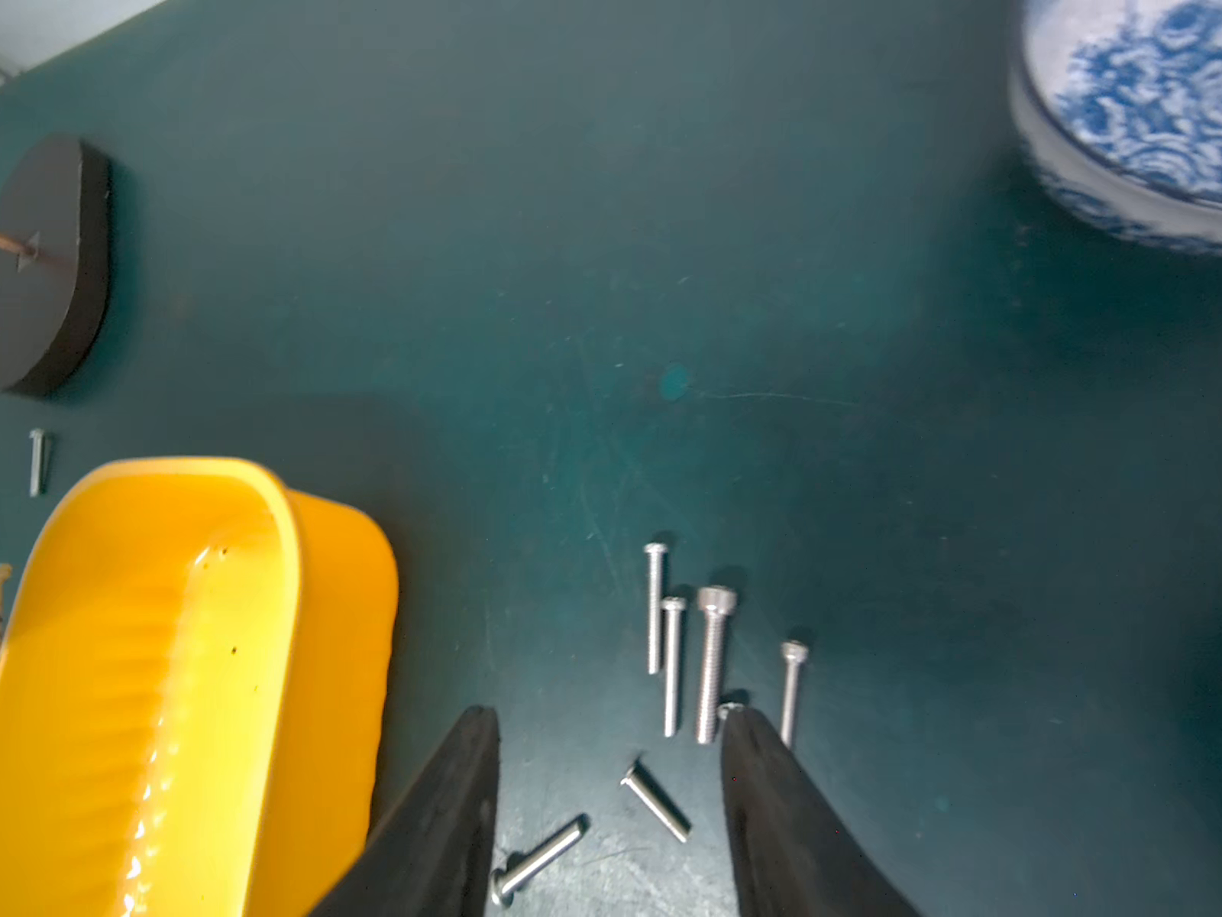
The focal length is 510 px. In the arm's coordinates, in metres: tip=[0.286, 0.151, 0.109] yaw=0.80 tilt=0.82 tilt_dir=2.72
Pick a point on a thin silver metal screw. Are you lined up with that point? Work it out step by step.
Thin silver metal screw: pixel (793, 651)
Spot straight below the gripper: (684, 687)
Error right in the image ~ 0.037 m
Error up in the image ~ 0.012 m
Image right, in the arm's axes = (cos(yaw), sin(yaw)) = (cos(0.80), sin(0.80)) = (0.697, 0.717)
Image up, in the arm's axes = (-sin(yaw), cos(yaw)) = (-0.717, 0.697)
Move = error right * image right + error up * image up = 0.037 * (0.697, 0.717) + 0.012 * (-0.717, 0.697) = (0.017, 0.035) m
Target = tip + move = (0.286, 0.151) + (0.017, 0.035) = (0.303, 0.186) m
Length of the move = sqrt(0.017**2 + 0.035**2) = 0.039 m
Lined up (within 0.02 m)? 0.039 >= 0.02, so no
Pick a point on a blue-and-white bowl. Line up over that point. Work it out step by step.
Blue-and-white bowl: pixel (1160, 93)
Spot straight below the gripper: (684, 687)
Error right in the image ~ 0.144 m
Error up in the image ~ 0.149 m
Image right, in the arm's axes = (cos(yaw), sin(yaw)) = (cos(0.80), sin(0.80)) = (0.697, 0.717)
Image up, in the arm's axes = (-sin(yaw), cos(yaw)) = (-0.717, 0.697)
Move = error right * image right + error up * image up = 0.144 * (0.697, 0.717) + 0.149 * (-0.717, 0.697) = (-0.006, 0.207) m
Target = tip + move = (0.286, 0.151) + (-0.006, 0.207) = (0.280, 0.358) m
Length of the move = sqrt((-0.006)**2 + 0.207**2) = 0.207 m
Lined up already (within 0.02 m)? 0.207 >= 0.02, so no
